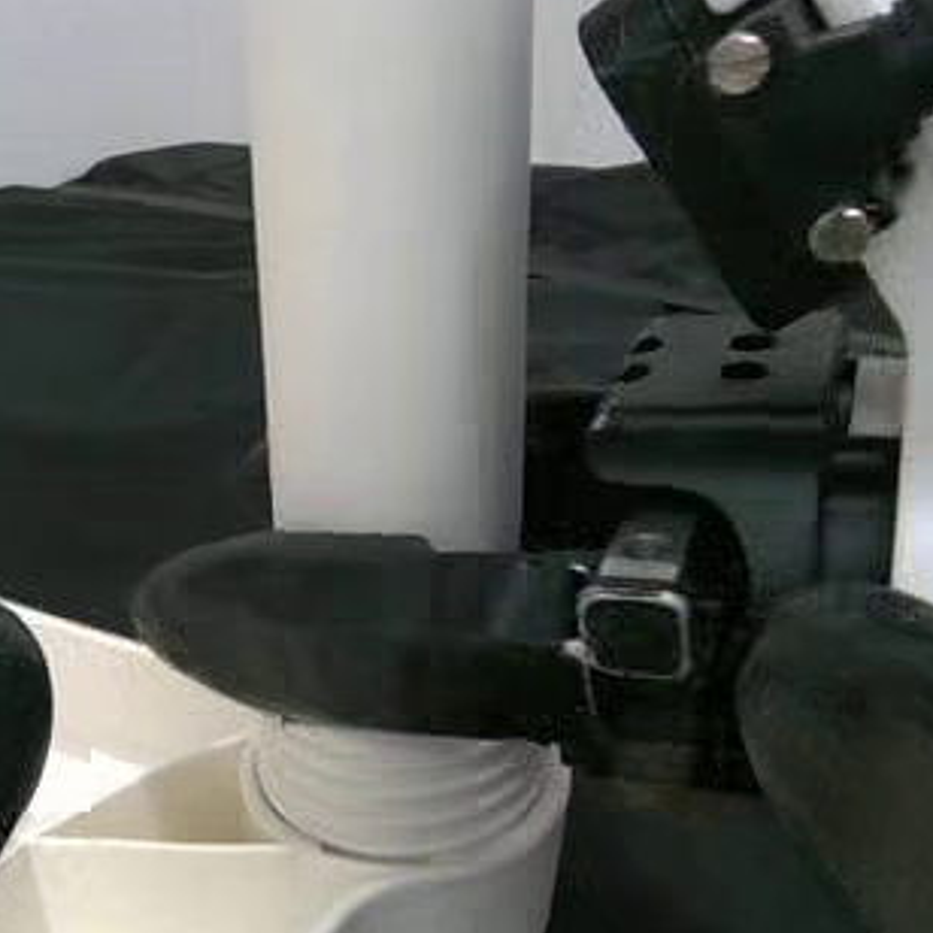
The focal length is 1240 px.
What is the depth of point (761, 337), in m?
0.159
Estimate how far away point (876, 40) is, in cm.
11.4
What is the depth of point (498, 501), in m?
0.163
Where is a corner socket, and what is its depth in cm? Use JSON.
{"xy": [419, 810], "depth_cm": 16.9}
